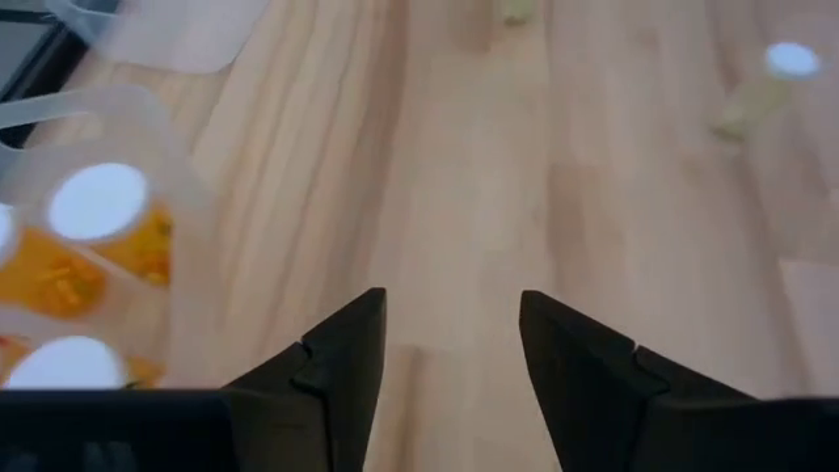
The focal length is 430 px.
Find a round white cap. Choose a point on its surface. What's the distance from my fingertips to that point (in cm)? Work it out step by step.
Where the fingertips would meet: pixel (462, 314), depth: about 11.0 cm
Round white cap: pixel (100, 198), depth: about 20.7 cm
Ahead = object depth - fingertip depth = 20.7 - 11.0 = 9.7 cm
Right of the fingertips: about -16.9 cm
Down from the fingertips: about -4.0 cm
Distance = sqrt(ahead^2 + right^2 + down^2) = sqrt(9.7^2 + (-16.9)^2 + (-4.0)^2) = 19.9 cm
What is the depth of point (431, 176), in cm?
29.6
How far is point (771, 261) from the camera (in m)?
0.264
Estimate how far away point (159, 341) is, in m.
0.248
